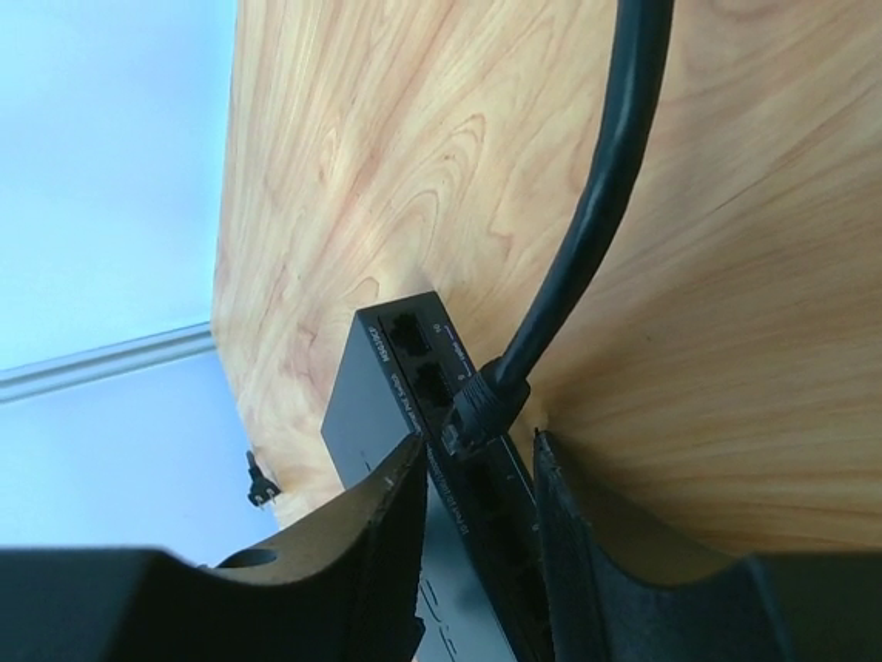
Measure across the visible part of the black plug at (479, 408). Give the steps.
Actual size ≈ 1.4 cm
Endpoints: (460, 389), (503, 433)
Apparent size = √((503 − 460)² + (433 − 389)²) = 62 px
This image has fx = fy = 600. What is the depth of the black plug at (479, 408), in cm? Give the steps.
Depth = focal length × actual size / apparent size = 600 × 1.4 / 62 = 13.5 cm
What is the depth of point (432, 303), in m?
0.174
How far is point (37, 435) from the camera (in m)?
0.666
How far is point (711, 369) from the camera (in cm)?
9.9
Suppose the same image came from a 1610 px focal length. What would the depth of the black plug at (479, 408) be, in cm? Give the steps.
Depth = focal length × actual size / apparent size = 1610 × 1.4 / 62 = 36.4 cm
